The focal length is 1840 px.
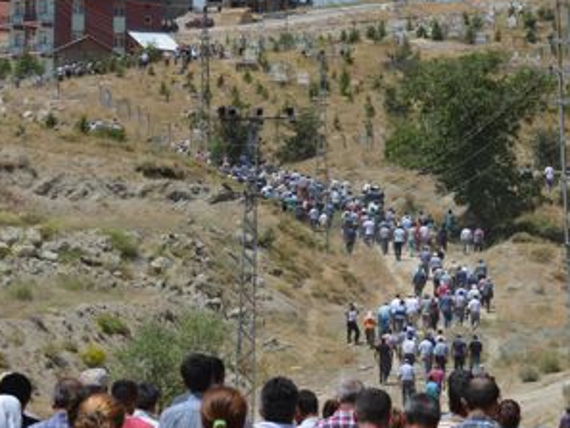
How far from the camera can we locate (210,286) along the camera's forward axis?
51051 mm

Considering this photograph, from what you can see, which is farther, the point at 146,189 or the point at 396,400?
the point at 146,189

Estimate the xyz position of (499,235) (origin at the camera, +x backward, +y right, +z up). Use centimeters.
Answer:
(-6650, 780, -77)

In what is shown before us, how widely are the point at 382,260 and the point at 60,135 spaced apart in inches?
568

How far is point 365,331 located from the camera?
159 feet

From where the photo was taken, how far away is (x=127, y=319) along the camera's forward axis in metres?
45.6

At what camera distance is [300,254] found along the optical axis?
56802mm

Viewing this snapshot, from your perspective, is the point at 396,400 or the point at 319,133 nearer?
the point at 396,400

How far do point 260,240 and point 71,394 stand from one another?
46.9m

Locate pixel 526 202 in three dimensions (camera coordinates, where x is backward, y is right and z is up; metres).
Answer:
(-68.38, 9.03, 0.43)

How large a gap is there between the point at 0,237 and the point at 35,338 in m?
9.51

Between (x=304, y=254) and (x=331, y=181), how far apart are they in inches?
675

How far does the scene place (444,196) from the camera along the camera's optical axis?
232 feet

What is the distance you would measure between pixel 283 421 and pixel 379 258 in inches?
1942

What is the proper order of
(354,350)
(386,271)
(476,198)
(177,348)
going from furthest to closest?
(476,198), (386,271), (354,350), (177,348)

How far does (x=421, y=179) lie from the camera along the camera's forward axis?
73.1m

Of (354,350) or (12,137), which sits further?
(12,137)

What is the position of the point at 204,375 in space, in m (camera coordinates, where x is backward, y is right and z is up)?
(-9.13, -0.40, -0.80)

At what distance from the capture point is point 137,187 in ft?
197

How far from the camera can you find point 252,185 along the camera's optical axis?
35.0 m

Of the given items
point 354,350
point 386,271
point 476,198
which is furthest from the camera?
point 476,198

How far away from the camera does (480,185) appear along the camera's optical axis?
67779 millimetres

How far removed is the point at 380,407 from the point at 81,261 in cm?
4267
